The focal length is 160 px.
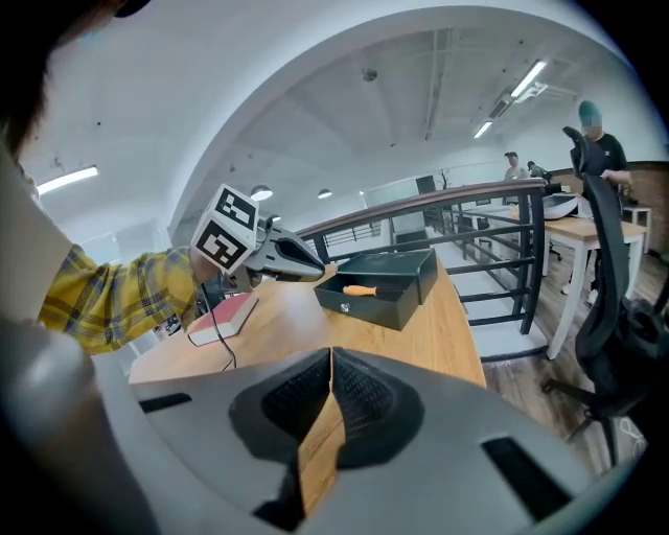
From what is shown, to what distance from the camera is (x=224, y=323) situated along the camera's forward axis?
0.38 meters

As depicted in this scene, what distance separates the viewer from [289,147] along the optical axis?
129.08 inches

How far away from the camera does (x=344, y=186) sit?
5.42 m

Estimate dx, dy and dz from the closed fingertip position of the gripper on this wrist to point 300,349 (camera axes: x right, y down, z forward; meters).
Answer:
(-0.058, 0.101, 0.175)

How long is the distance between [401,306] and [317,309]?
23.9cm

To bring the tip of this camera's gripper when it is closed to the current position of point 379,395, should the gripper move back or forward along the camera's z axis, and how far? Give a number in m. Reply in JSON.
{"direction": "back", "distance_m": 0.046}

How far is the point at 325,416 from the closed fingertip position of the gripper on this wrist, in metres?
0.13

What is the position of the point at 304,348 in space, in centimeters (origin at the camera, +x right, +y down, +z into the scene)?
(-5.6, 15.1, 28.1)

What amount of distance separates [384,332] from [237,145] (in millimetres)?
3993

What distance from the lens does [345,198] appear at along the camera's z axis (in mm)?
5539

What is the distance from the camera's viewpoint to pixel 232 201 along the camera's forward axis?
0.551ft

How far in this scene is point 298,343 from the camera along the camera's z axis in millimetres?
301

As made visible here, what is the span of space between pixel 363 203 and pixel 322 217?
1.59 metres

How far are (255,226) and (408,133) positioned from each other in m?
5.87

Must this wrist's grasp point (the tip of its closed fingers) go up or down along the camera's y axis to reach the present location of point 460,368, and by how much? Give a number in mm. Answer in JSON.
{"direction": "down", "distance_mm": 70}

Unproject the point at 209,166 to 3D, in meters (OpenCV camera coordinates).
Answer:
(-1.445, -1.191, 1.360)

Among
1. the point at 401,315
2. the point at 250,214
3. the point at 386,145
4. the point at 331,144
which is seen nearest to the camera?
the point at 250,214

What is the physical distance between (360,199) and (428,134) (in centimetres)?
315.2

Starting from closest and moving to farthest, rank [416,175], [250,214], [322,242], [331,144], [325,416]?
[325,416] < [250,214] < [322,242] < [331,144] < [416,175]

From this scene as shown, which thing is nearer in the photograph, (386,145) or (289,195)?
(386,145)

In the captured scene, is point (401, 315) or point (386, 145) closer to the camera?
point (401, 315)

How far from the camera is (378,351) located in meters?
0.23

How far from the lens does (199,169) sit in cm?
131.2

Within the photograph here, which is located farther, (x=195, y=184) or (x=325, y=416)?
(x=195, y=184)

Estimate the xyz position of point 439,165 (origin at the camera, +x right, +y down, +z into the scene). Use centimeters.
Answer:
(350.1, -345.6, 414.6)

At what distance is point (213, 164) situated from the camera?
1359 millimetres

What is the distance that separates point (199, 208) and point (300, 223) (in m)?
3.36
